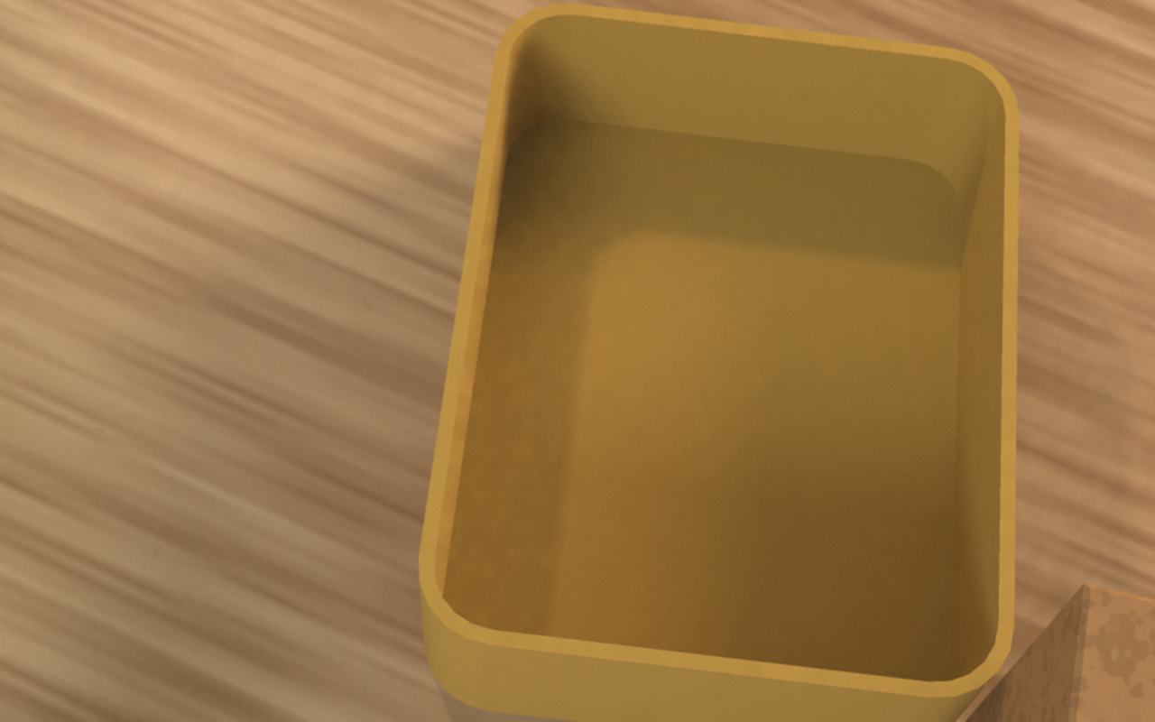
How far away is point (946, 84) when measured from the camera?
0.341 m

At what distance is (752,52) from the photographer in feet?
1.113

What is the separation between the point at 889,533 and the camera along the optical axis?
33.1cm

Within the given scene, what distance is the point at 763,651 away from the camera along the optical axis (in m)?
0.321

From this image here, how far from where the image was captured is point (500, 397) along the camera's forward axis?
339mm

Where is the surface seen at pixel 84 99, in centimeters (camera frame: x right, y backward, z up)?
(-9.3, -36.5, 4.9)

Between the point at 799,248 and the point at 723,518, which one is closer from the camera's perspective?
the point at 723,518

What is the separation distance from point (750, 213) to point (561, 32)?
0.163ft

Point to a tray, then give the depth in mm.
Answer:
(729,379), 343 mm

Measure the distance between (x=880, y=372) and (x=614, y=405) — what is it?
0.158 ft

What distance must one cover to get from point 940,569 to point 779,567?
0.091 ft

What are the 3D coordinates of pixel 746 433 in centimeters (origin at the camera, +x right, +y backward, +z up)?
(3.0, -33.8, -1.3)

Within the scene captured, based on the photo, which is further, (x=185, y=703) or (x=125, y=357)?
(x=125, y=357)

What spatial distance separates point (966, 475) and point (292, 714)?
11.9 centimetres

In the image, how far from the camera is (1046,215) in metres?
0.364

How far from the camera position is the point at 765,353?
345mm

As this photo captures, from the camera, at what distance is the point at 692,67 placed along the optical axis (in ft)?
1.132

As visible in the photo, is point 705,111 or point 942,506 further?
point 705,111
